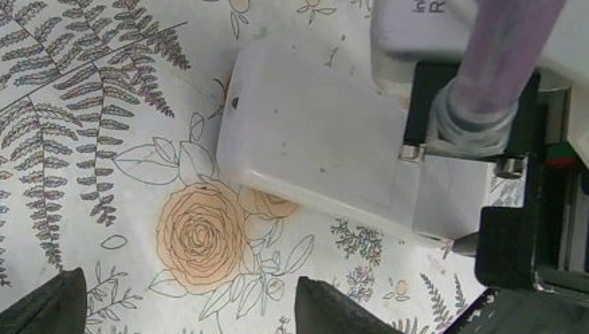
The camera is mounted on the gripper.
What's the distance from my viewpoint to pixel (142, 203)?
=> Its depth is about 19.5 cm.
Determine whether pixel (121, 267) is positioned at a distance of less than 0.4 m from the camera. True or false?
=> true
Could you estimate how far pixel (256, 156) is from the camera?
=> 20.6 cm.
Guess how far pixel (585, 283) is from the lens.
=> The depth is 16.4 cm.
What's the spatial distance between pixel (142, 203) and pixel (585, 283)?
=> Best guess: 13.4 cm.
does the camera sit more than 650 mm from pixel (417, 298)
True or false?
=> false
